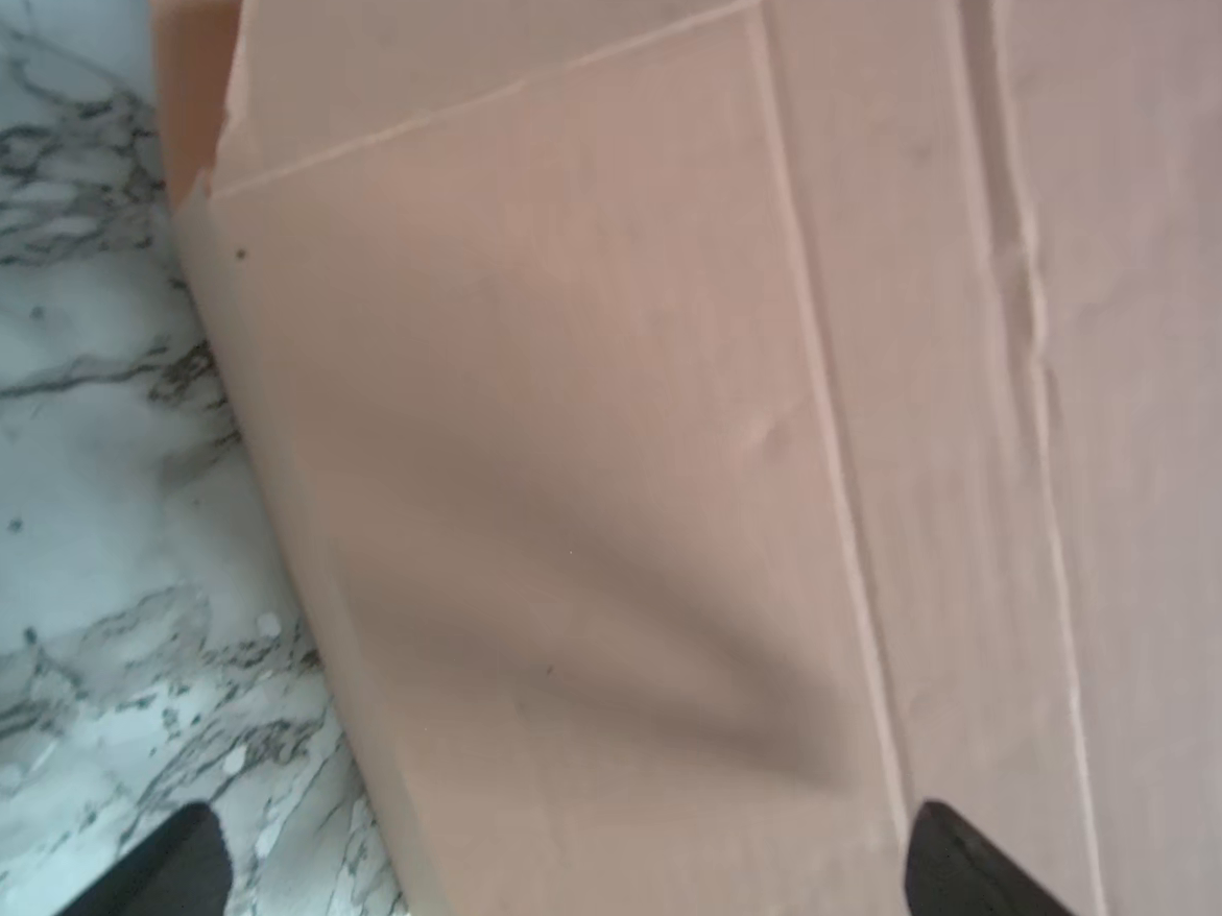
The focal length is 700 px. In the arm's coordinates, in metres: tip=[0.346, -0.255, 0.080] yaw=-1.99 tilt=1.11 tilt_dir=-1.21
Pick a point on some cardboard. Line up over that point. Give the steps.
Cardboard: at (812, 273)
Spot straight below the gripper: (253, 767)
Error right in the picture ≈ 0.008 m
Error up in the picture ≈ 0.070 m
Picture right, in the arm's axes = (cos(yaw), sin(yaw)) = (cos(-1.99), sin(-1.99)) = (-0.407, -0.913)
Picture up, in the arm's axes = (-sin(yaw), cos(yaw)) = (0.913, -0.407)
Move = error right × picture right + error up × picture up = 0.008 × (-0.407, -0.913) + 0.070 × (0.913, -0.407) = (0.061, -0.036) m
Target = tip + move = (0.346, -0.255) + (0.061, -0.036) = (0.407, -0.291) m
Length of the move = √(0.061² + (-0.036)²) = 0.071 m
Already lined up (within 0.02 m)? 0.071 ≥ 0.02, so no
